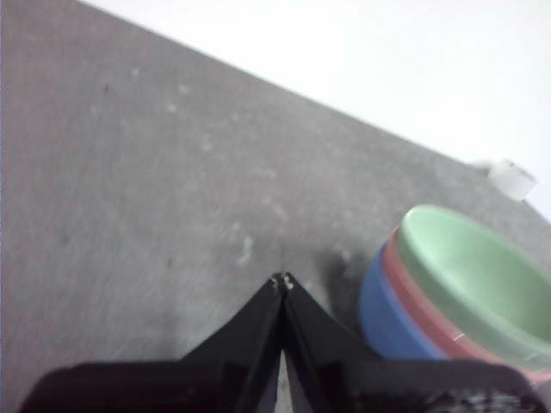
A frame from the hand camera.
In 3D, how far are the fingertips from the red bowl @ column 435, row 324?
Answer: 0.16 m, roughly.
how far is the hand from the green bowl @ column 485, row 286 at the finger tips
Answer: About 0.30 m straight-line.
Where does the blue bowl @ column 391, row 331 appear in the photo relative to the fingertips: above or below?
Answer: The blue bowl @ column 391, row 331 appears below the fingertips in the photo.
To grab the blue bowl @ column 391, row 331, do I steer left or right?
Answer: Going by the photo, right.
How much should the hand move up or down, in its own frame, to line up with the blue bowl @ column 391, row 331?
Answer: Shift 0.11 m down to line up.
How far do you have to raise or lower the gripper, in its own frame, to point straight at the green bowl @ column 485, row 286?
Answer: Go 0.12 m down.
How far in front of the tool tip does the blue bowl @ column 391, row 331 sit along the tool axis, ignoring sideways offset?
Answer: 0.11 m forward.
